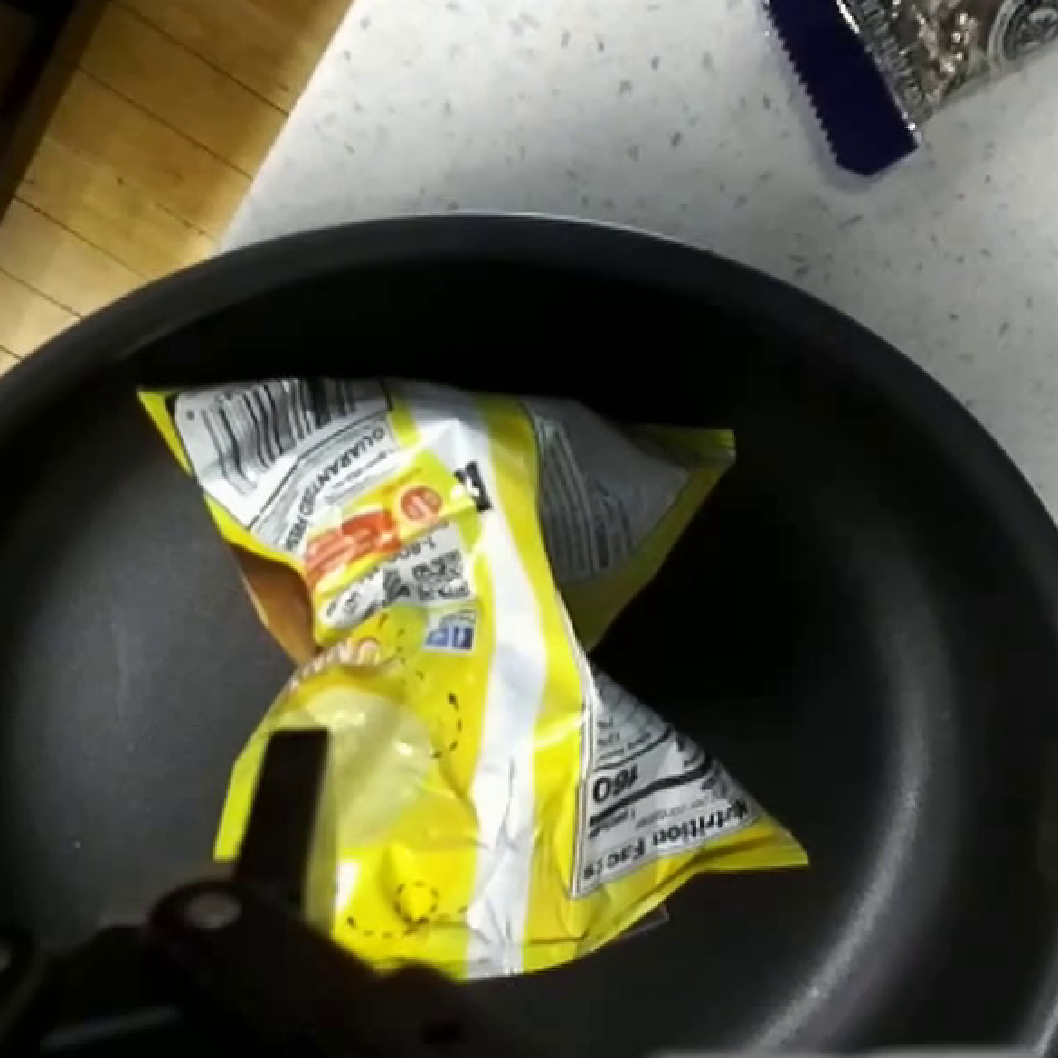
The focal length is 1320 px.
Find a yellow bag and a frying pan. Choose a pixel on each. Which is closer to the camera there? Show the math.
Yellow bag: pixel (478, 711), depth ≈ 23.6 cm
Frying pan: pixel (89, 675), depth ≈ 31.0 cm
Compare the depths: 23.6 < 31.0
Closer: yellow bag
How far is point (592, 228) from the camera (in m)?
0.23
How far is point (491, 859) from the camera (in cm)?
24.0
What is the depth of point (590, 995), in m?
0.35
